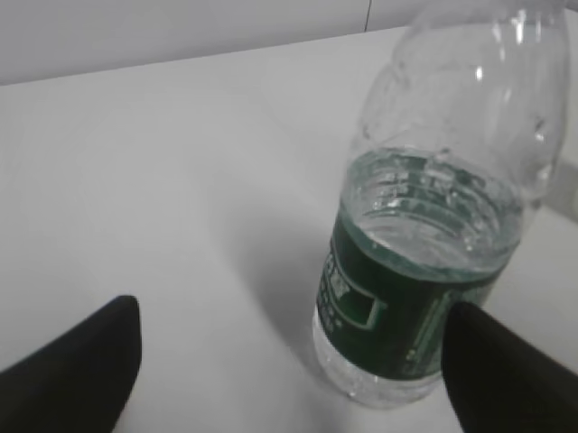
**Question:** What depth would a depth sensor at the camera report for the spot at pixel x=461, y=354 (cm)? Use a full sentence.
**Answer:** From the viewpoint of this photo, the spot at pixel x=461, y=354 is 9.1cm away.

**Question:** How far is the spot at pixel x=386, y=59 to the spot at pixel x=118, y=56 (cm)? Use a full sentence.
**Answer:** The actual distance between the spot at pixel x=386, y=59 and the spot at pixel x=118, y=56 is close to 27.3cm.

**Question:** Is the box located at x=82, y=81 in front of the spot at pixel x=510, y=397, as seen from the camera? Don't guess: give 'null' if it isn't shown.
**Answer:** null

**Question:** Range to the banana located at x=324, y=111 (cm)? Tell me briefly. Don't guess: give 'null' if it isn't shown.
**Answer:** null

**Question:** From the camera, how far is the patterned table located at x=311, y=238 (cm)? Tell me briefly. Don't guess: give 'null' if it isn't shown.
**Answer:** null

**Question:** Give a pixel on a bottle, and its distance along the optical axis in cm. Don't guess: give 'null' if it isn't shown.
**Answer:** x=406, y=299, 13.3cm

